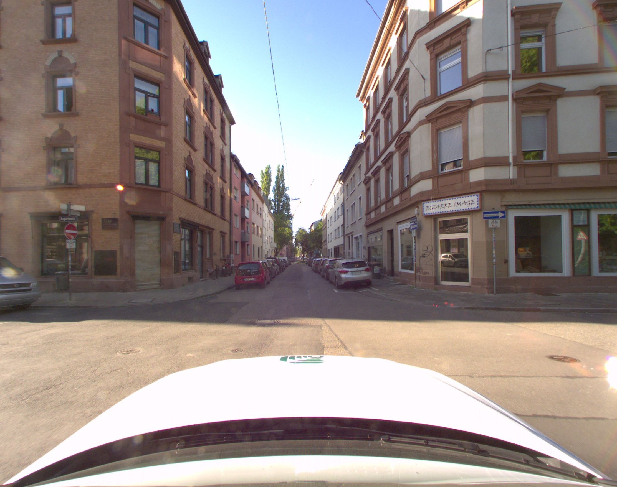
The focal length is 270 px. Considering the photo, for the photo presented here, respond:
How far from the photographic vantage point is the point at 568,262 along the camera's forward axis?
10.5 metres

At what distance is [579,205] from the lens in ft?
34.5

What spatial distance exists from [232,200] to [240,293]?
15.6m

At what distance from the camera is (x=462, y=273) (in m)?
13.5

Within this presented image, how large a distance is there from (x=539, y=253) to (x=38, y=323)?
17.7 meters

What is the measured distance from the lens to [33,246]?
11.8 m

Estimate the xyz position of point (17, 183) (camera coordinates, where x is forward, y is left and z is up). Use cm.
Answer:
(1204, 1348, 275)

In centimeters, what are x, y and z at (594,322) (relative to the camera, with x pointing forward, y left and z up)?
(616, -632, -174)

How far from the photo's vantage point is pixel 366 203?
73.4 feet

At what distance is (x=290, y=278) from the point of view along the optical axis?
1982 centimetres

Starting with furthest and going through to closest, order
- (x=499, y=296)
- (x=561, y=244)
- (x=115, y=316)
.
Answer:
(x=561, y=244)
(x=499, y=296)
(x=115, y=316)

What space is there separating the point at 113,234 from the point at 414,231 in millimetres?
13589

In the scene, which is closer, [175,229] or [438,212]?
[438,212]

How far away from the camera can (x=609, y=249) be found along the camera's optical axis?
11657mm

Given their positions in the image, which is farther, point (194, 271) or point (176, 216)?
point (194, 271)

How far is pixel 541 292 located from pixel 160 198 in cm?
1650

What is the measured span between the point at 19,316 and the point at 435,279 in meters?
14.7

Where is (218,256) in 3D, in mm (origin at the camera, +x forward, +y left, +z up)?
(21017, 7155, -1032)

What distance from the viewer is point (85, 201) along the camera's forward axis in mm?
11793

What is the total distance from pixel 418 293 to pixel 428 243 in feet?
8.04

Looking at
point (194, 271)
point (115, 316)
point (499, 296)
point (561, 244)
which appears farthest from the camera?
point (194, 271)

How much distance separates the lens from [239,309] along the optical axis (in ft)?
25.6

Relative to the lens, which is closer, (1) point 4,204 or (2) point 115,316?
(2) point 115,316
